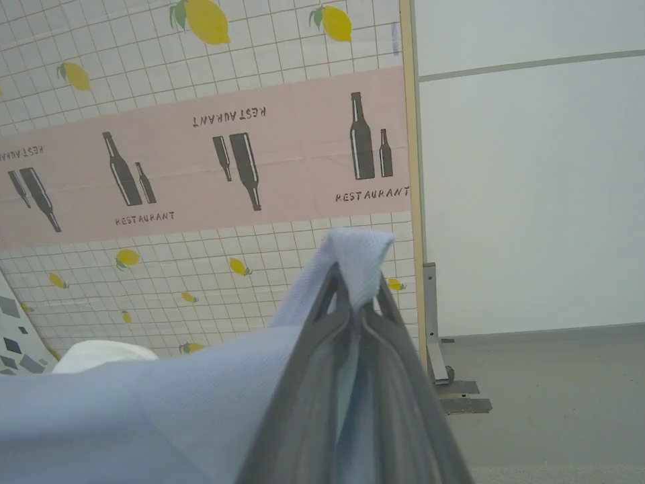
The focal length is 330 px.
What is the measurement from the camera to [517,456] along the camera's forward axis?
721mm

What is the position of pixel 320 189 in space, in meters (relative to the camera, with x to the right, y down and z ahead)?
(-0.002, -0.113, 0.719)

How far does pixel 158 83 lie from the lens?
0.682 meters

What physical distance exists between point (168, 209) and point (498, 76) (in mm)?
818

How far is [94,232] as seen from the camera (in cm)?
86.4

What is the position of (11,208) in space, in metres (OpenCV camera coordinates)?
(-0.800, -0.088, 0.874)

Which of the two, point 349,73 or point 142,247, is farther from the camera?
point 142,247

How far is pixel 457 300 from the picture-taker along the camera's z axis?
97.3cm

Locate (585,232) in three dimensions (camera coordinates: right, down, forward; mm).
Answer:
(696, -24, 825)

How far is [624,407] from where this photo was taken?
758mm

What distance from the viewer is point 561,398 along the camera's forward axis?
0.819 meters

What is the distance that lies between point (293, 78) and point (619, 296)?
105.2 cm

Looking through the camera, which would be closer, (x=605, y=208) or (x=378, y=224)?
(x=378, y=224)

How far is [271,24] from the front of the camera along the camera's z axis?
605 mm

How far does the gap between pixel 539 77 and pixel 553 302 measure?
622 mm

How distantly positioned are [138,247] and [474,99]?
35.10 inches

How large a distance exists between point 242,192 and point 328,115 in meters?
0.256

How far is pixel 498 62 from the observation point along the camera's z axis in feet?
2.301

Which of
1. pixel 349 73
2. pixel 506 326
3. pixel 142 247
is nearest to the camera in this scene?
pixel 349 73

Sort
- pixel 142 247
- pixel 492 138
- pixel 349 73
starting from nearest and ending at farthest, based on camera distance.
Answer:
pixel 349 73
pixel 492 138
pixel 142 247

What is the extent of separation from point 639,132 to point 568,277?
0.402m

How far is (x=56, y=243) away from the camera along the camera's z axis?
2.955 feet

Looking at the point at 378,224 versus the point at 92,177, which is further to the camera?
the point at 92,177
